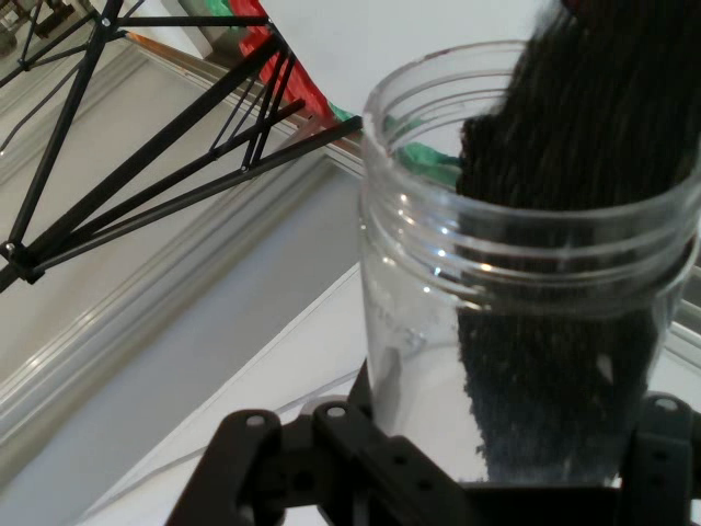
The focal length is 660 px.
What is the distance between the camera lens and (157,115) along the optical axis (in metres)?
1.965

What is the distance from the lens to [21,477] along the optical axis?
999 mm

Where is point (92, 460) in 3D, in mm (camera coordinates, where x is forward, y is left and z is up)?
(917, 353, -272)

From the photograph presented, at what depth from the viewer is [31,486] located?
0.966m

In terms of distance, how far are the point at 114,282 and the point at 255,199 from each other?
0.379 m

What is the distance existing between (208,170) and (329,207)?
14.24 inches

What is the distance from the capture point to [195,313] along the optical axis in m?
1.024

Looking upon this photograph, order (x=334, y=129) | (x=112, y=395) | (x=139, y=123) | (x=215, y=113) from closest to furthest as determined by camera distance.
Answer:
(x=334, y=129) → (x=112, y=395) → (x=215, y=113) → (x=139, y=123)

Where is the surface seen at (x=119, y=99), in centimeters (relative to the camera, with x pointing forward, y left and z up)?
(234.6, 80.8, 57.5)

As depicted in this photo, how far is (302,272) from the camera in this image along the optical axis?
3.073 ft

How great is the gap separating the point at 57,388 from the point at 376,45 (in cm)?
79.9

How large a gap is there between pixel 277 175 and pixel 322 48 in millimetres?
450

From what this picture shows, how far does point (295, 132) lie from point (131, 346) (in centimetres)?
43.8

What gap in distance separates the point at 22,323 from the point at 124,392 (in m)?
0.543

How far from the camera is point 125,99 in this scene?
7.534 feet

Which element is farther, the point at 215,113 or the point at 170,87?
the point at 170,87

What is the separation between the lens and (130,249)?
1282mm

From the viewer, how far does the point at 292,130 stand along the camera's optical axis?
3.759 ft

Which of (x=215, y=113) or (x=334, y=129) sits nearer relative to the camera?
(x=334, y=129)

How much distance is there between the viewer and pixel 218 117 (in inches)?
62.42

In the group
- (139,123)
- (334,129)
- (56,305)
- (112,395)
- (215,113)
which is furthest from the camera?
(139,123)

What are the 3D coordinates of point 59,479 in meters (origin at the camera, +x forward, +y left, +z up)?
(0.933, 0.405, -0.303)
